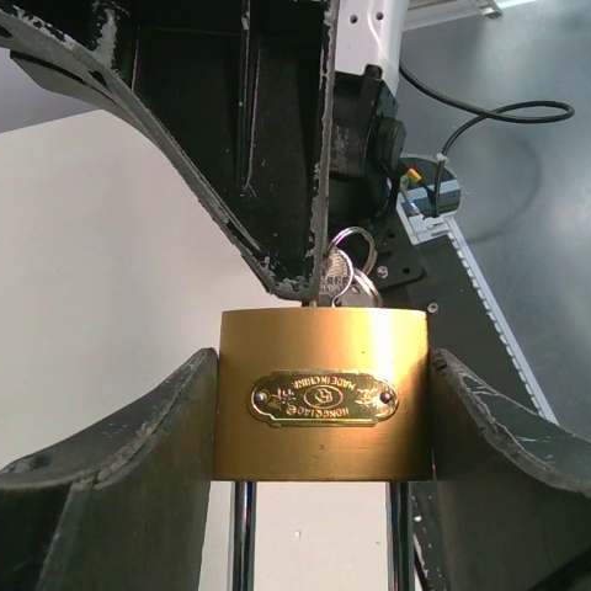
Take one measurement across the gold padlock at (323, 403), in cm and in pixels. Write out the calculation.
Real span ~ 4.4 cm
Opposite edges: (323, 308), (323, 480)
Span in the image = 480 - 308 = 172 px
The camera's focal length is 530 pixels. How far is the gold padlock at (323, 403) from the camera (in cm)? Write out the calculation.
Distance = focal length * real span / span in the image = 530 * 4.4 / 172 = 13.6 cm
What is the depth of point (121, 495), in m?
0.071
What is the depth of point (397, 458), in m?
0.133
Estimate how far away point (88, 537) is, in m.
0.062
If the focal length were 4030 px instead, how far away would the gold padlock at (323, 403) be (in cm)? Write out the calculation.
Distance = focal length * real span / span in the image = 4030 * 4.4 / 172 = 103.1 cm
